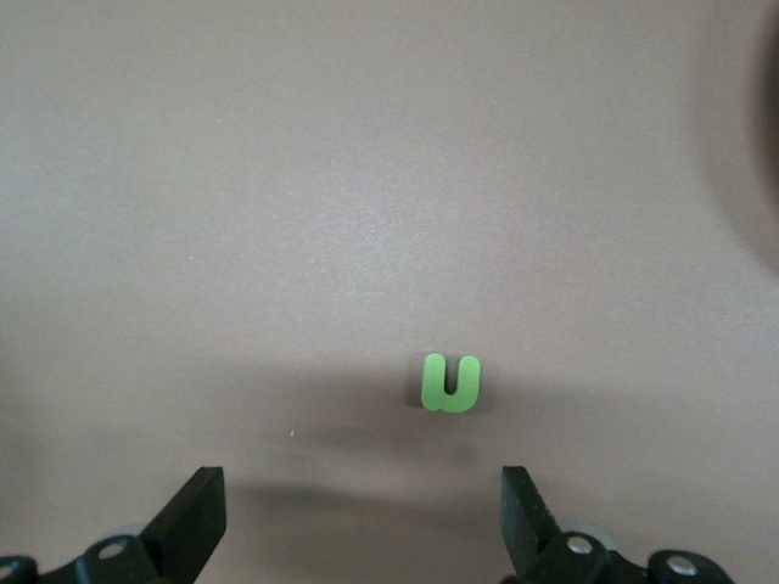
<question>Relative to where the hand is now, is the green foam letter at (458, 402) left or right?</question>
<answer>Right.</answer>
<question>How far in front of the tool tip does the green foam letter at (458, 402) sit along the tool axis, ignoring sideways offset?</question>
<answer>3.4 centimeters.</answer>
